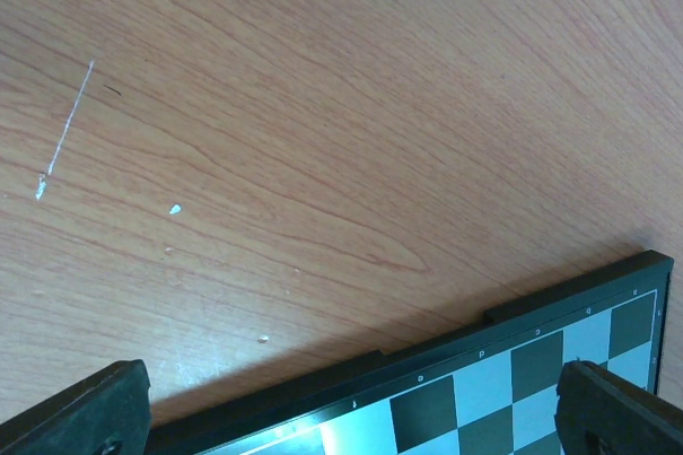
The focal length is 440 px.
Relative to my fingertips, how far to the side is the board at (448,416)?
4.4 cm to the right.
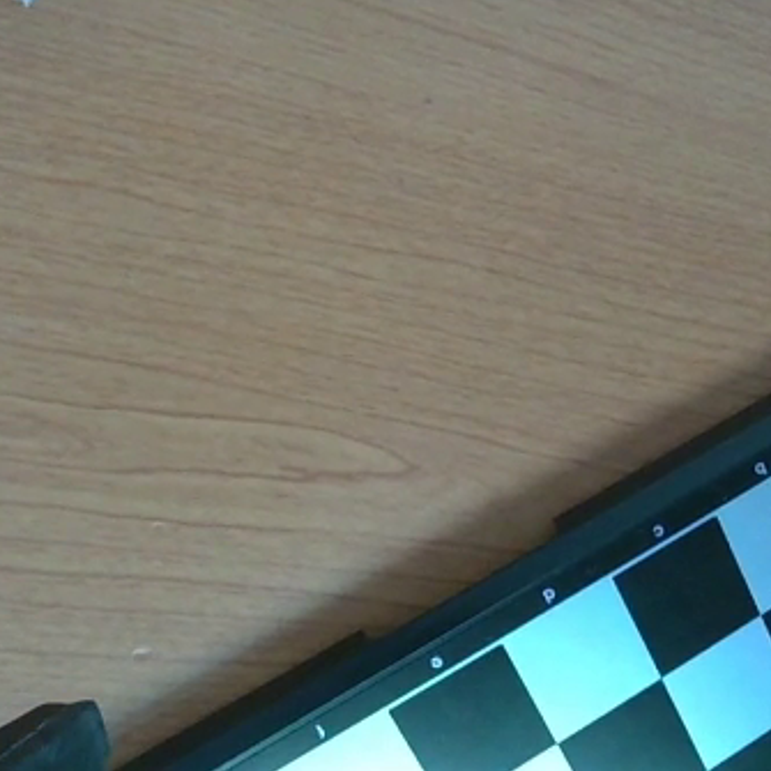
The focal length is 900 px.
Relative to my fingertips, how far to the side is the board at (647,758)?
3.2 cm to the right.
